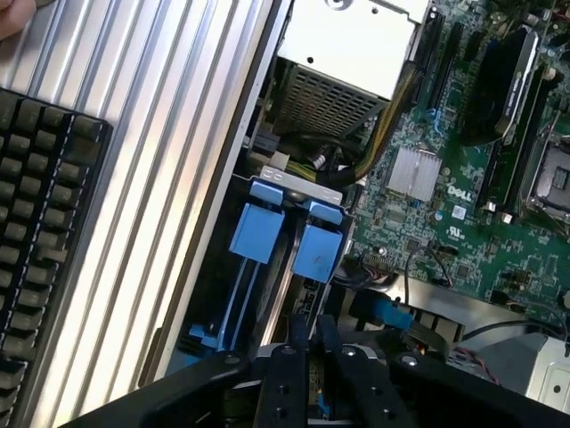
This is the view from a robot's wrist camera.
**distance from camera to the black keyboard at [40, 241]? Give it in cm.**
27.9 cm.

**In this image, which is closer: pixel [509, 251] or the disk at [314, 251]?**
The disk at [314, 251].

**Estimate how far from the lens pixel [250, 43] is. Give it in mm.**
339 mm.

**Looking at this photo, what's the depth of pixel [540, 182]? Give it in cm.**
35.0 cm.

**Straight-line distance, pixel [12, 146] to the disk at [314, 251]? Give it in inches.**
10.3 in.

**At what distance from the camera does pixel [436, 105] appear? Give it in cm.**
32.8 cm.

